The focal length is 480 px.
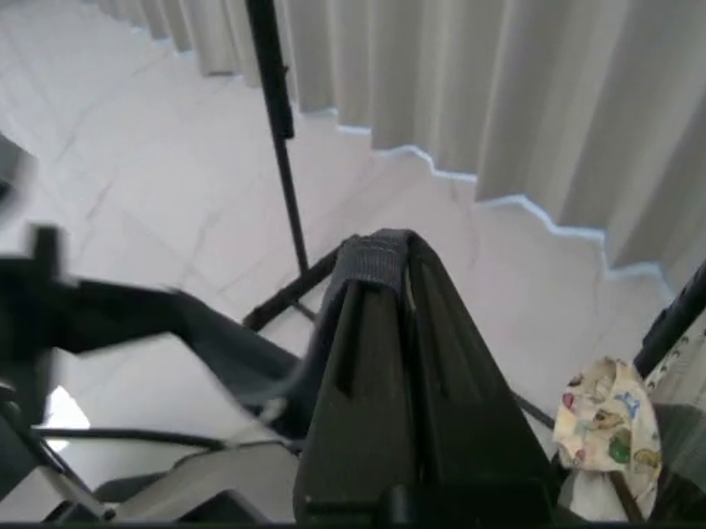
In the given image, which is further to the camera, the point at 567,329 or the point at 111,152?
the point at 111,152

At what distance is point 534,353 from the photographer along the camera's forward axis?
1086mm

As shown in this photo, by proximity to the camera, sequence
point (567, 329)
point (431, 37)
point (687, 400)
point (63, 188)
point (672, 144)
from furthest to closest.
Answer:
point (63, 188)
point (431, 37)
point (567, 329)
point (672, 144)
point (687, 400)

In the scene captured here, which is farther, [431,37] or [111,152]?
[111,152]

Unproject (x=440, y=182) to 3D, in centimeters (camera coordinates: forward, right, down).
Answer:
(148.5, 27.3, -25.6)

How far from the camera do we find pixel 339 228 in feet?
4.532

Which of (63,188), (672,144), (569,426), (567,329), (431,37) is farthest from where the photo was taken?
(63,188)

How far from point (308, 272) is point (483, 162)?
0.581 metres

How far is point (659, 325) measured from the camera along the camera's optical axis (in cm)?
56.8

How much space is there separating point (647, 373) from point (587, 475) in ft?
0.595

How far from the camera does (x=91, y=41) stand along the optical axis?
2.249 m

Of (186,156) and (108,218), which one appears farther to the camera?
(186,156)

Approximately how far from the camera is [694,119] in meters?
0.913

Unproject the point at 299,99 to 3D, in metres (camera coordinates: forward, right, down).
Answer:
(1.737, -0.198, -0.607)

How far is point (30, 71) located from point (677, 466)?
8.747 ft

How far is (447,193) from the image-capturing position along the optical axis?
145.3cm

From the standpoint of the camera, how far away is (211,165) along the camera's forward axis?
63.05 inches

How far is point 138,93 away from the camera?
1.939 meters

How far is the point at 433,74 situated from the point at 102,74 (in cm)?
152.1

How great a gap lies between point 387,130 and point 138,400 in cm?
107.2

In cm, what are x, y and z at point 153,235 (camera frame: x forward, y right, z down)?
(138.0, -58.1, -8.4)

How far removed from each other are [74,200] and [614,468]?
5.233ft

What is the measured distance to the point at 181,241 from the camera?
1363 millimetres
